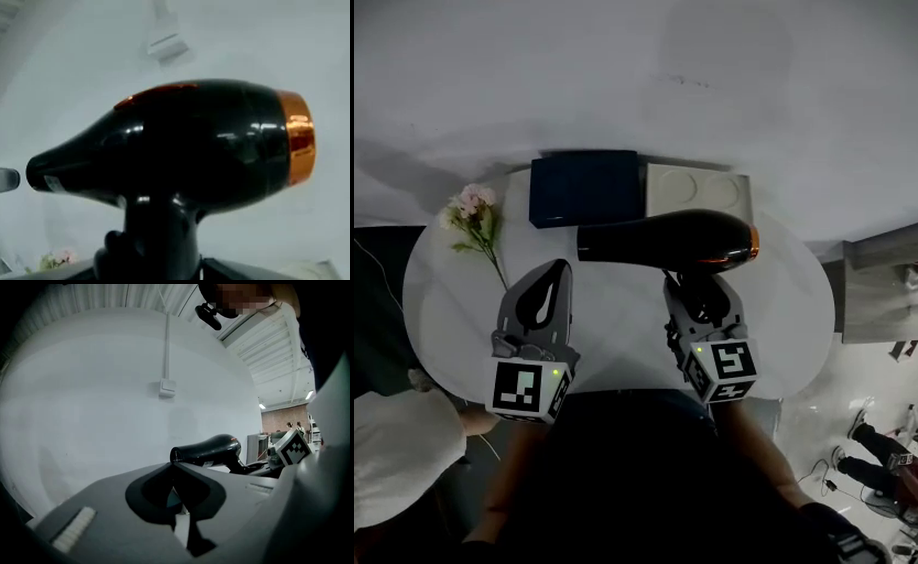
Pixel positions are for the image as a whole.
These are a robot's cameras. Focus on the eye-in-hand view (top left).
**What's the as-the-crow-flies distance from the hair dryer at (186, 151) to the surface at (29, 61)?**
Roughly 1.185 metres in a straight line.

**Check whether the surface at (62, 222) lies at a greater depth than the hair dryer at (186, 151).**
yes

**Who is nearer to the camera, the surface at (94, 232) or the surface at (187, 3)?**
The surface at (187, 3) is closest.

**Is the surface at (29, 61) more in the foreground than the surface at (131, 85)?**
no

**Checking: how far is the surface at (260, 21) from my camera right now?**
That's 0.334 metres.

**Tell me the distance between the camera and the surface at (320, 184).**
It's 0.276 metres away.

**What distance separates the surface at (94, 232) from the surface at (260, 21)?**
~0.738 metres

